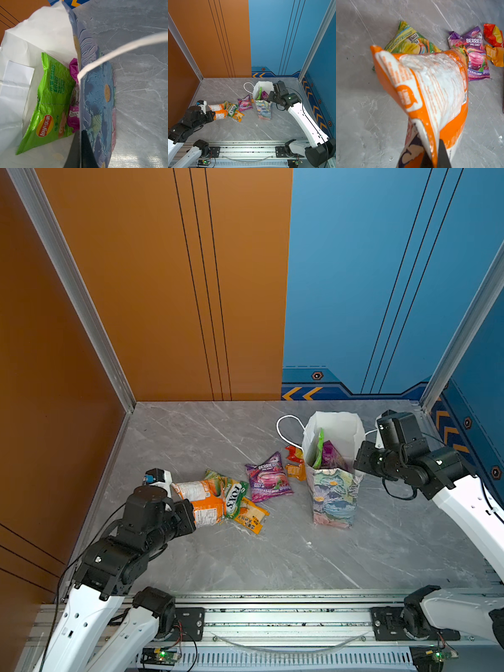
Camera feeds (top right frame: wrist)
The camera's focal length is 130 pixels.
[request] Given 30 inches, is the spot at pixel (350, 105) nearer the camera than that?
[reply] yes
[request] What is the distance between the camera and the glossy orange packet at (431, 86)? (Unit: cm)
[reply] Depth: 8.5 centimeters.
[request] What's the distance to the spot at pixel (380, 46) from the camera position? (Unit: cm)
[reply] It's 31.4 centimeters away.
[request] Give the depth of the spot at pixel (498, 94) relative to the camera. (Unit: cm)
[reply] The depth is 40.1 centimeters.
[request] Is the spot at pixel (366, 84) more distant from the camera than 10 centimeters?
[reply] yes
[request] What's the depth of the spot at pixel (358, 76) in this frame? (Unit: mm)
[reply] 288 millimeters or so.
